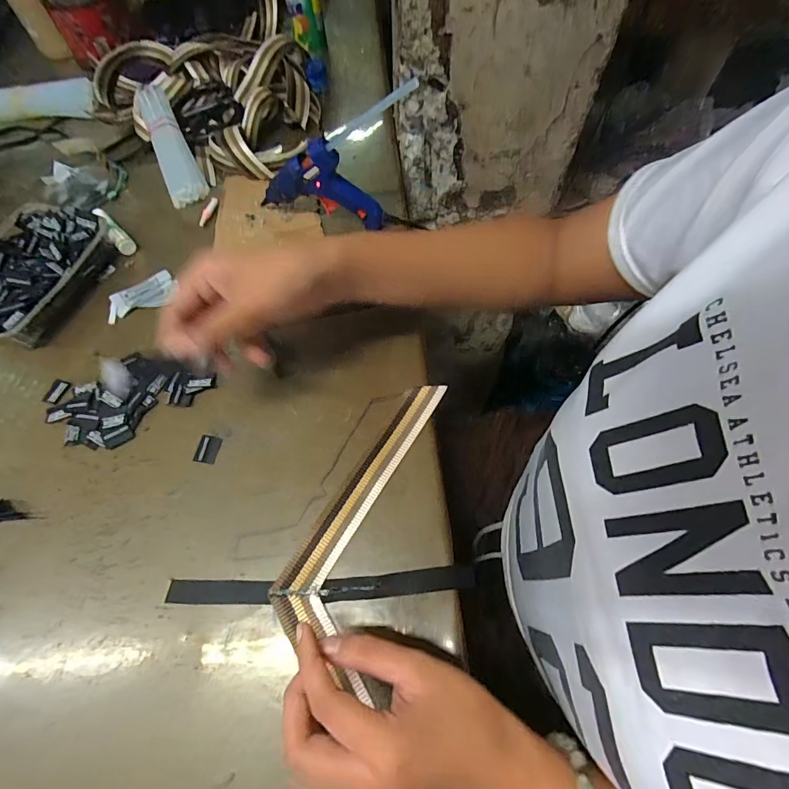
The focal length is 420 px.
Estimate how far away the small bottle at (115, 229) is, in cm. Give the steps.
Edge pixels: (93, 209), (134, 255)
Actual size: about 7.2 cm
Size in the image = sqrt((134 - 93)^2 + (255 - 209)^2) = 62 px
Depth = focal length * actual size / size in the image = 420 * 7.2 / 62 = 48.8 cm
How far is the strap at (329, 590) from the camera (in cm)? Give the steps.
Edge pixels: (165, 596), (473, 580)
Actual size: about 23.0 cm
Size in the image = sqrt((473 - 165)^2 + (596 - 580)^2) = 308 px
Depth = focal length * actual size / size in the image = 420 * 23.0 / 308 = 31.4 cm
